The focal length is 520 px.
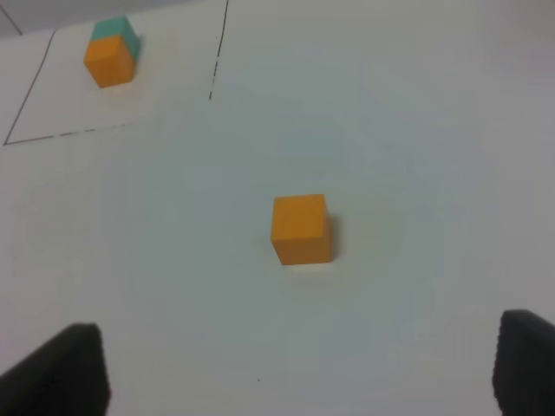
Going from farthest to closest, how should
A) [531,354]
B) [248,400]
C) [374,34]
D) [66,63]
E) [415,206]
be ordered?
[66,63] → [374,34] → [415,206] → [248,400] → [531,354]

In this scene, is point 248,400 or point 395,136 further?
point 395,136

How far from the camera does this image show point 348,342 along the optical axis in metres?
0.365

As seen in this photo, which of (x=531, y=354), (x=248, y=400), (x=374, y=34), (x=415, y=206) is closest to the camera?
(x=531, y=354)

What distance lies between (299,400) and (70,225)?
0.935 ft

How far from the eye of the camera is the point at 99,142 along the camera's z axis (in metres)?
0.571

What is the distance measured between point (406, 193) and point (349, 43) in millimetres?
219

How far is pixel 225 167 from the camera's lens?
19.69 inches

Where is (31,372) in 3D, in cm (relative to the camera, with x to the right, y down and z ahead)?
(-4.3, 2.9, 9.4)

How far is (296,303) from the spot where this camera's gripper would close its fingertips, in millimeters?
277

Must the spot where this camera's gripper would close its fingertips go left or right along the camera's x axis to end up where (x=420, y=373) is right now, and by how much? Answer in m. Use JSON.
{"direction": "right", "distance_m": 0.089}

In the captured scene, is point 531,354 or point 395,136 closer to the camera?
point 531,354

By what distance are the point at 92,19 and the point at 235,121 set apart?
1.139ft

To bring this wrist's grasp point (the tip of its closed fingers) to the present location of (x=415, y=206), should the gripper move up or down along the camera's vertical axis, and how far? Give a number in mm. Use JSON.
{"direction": "up", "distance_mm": 34}

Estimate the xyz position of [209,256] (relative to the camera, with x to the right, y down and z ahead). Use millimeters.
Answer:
(-56, 38, 440)

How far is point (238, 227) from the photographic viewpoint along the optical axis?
45.1 centimetres

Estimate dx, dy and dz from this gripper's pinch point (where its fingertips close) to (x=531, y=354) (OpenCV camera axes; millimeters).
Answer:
(45, -3, -17)

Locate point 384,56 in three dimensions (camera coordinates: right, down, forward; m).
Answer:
(0.112, -0.159, 0.540)

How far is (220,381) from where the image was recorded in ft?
1.217

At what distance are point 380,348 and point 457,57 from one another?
30.7 centimetres

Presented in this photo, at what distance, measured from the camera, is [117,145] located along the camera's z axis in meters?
0.560

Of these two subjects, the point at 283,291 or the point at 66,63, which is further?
the point at 66,63

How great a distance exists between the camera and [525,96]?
460 mm

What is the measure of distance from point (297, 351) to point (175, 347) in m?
0.095

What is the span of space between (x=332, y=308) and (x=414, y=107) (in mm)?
215

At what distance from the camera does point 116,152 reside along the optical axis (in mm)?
554

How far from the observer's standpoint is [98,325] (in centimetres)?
42.6
